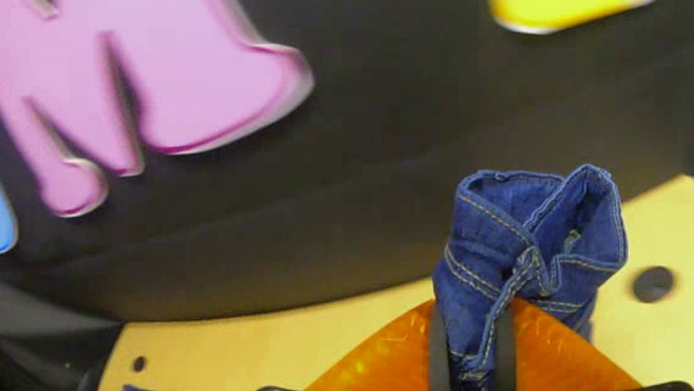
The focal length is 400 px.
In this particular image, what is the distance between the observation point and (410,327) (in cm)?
12.7

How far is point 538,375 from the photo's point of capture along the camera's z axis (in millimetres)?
85

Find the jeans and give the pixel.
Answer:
[532,244]

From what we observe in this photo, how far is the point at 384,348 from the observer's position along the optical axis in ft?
0.374

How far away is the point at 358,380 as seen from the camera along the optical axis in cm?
9.8

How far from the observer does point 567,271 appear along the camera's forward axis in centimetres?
12.6

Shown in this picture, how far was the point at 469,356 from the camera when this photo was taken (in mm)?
107
